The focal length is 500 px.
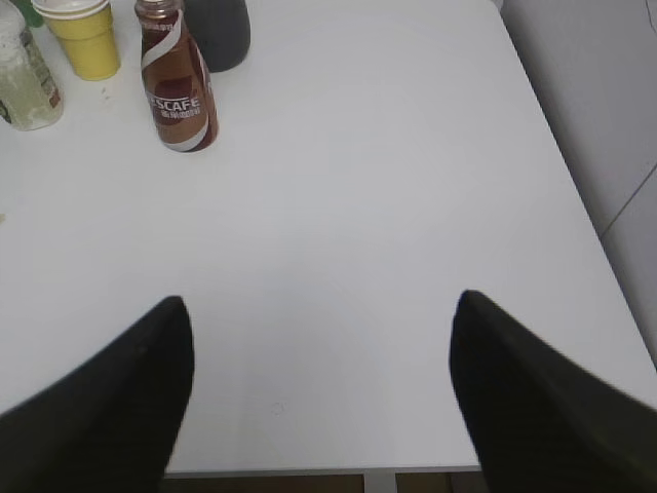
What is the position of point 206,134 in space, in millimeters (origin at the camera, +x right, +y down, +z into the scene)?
(-113, -86, 462)

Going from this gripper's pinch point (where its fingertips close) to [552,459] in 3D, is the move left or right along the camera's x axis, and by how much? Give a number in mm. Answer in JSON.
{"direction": "right", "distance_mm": 34}

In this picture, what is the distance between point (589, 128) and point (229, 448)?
432 millimetres

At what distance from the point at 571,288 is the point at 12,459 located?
1.389 ft

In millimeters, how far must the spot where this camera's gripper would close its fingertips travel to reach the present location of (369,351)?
260

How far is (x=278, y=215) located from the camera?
0.44 metres

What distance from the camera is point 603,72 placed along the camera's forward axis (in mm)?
476

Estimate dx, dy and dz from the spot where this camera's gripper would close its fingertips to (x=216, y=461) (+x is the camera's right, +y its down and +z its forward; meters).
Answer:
(-0.072, 0.124, 0.202)

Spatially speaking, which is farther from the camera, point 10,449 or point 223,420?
point 223,420

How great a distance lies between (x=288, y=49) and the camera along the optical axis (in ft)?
1.89

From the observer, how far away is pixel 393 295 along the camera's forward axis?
0.40 m

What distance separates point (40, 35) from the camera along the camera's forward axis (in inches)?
22.35

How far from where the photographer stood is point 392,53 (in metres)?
0.58

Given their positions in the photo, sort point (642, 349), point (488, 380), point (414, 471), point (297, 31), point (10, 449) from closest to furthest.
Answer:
1. point (10, 449)
2. point (488, 380)
3. point (414, 471)
4. point (642, 349)
5. point (297, 31)

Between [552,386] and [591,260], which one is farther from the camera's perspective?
[591,260]

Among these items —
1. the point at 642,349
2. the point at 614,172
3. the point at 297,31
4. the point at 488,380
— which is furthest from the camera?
the point at 297,31

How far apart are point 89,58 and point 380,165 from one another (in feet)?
1.02

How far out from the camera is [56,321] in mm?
371

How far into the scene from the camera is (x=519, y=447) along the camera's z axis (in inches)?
3.42

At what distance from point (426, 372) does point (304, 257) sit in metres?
0.13

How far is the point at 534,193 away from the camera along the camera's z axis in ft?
1.54

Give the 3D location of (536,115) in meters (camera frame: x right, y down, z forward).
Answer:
(0.217, -0.118, 0.535)

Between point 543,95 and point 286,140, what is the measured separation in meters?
0.31

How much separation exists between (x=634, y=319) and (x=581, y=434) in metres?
0.43

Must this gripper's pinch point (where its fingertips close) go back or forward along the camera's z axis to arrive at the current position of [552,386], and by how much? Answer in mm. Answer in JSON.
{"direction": "back", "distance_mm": 41}

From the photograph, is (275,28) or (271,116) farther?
(275,28)

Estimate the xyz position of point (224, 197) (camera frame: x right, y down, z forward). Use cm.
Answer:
(-9.4, -2.6, 44.5)
